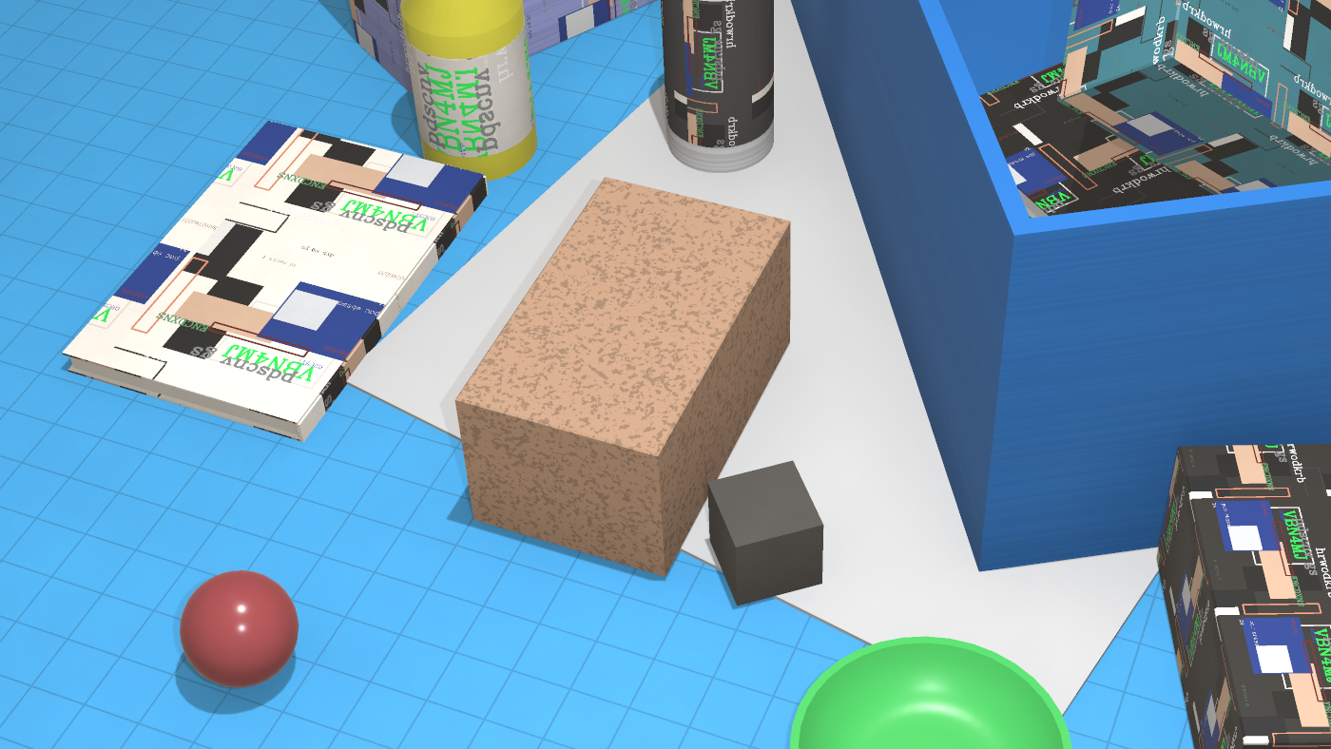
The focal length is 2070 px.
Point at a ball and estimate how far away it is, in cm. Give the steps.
Position in the image: (239, 628)
Endpoints: (180, 629), (298, 629)
Size in pixels = 298 − 180 = 118 px
Real size ≈ 4.2 cm
Depth = focal length × real size ÷ size in pixels = 2070 × 4.2 ÷ 118 = 73.7 cm
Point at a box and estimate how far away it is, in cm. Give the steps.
Position in the image: (627, 374)
Endpoints: (534, 537), (712, 202)
Size in pixels = √((712 − 534)² + (537 − 202)²) = 379 px
Real size ≈ 15.5 cm
Depth = focal length × real size ÷ size in pixels = 2070 × 15.5 ÷ 379 = 84.7 cm
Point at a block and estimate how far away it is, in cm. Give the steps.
Position in the image: (765, 532)
Endpoints: (750, 471), (782, 593)
Size in pixels = √((782 − 750)² + (593 − 471)²) = 126 px
Real size ≈ 4.8 cm
Depth = focal length × real size ÷ size in pixels = 2070 × 4.8 ÷ 126 = 78.9 cm
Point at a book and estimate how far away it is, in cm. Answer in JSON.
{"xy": [279, 279], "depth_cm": 91.0}
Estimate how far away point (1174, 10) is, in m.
0.76
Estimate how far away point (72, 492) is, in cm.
84.0
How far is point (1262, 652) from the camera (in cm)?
67.9
